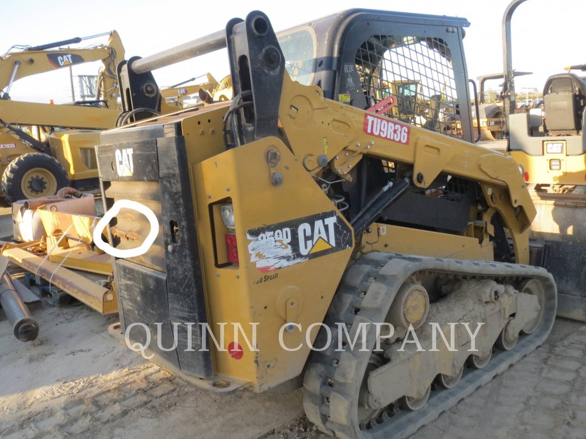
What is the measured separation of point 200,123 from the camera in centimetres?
253

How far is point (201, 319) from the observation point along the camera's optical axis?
261 centimetres

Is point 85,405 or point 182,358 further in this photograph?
point 85,405

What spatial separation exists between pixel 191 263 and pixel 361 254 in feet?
3.45

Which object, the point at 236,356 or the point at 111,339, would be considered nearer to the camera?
the point at 236,356

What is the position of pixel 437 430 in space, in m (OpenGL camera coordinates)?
(0.82, -1.20, -3.01)

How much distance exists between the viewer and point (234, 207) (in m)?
2.37

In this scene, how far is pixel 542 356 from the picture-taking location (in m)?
3.91

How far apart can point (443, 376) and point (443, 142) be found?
58.7 inches

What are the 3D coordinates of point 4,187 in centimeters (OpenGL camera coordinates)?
(-605, 67, -1096)

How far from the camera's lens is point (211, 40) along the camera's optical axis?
8.75 feet

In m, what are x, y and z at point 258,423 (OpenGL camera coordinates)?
(-0.21, -1.21, -3.12)

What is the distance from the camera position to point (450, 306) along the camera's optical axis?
3.32 meters

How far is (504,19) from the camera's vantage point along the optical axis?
6030 millimetres

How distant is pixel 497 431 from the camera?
2.96m

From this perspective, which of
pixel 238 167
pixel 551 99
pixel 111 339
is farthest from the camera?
pixel 551 99

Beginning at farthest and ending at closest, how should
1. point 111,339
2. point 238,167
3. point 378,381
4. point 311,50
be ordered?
point 111,339
point 311,50
point 378,381
point 238,167

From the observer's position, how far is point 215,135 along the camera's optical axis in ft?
8.46

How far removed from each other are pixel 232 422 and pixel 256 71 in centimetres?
204

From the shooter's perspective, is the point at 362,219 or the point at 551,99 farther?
the point at 551,99

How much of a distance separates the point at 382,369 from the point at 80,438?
1794 millimetres

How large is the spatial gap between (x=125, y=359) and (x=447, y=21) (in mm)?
3582

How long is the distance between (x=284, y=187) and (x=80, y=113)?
39.1ft
